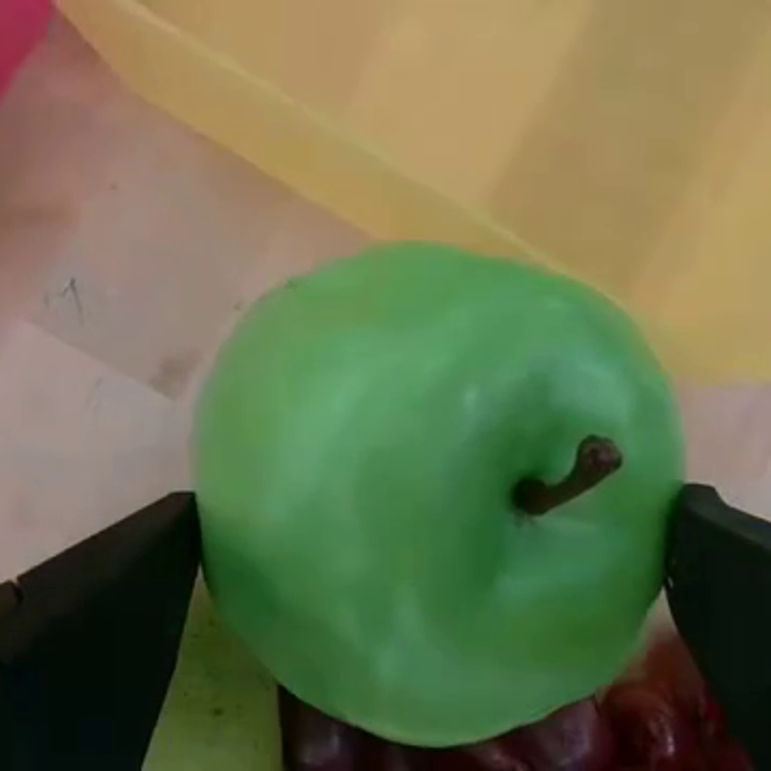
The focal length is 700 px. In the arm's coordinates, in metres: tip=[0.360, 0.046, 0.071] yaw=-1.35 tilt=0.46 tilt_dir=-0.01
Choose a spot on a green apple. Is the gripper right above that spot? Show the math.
Green apple: pixel (418, 493)
Spot straight below the gripper: (425, 515)
Error right in the picture ≈ -0.007 m
Error up in the picture ≈ 0.006 m
Picture right, in the arm's axes = (cos(yaw), sin(yaw)) = (cos(-1.35), sin(-1.35)) = (0.219, -0.976)
Picture up, in the arm's axes = (-sin(yaw), cos(yaw)) = (0.976, 0.219)
Move = error right × picture right + error up × picture up = -0.007 × (0.219, -0.976) + 0.006 × (0.976, 0.219) = (0.004, 0.008) m
Target = tip + move = (0.360, 0.046) + (0.004, 0.008) = (0.364, 0.054) m
Length of the move = √(0.004² + 0.008²) = 0.009 m
Lined up (within 0.02 m)? 0.009 < 0.02, so yes
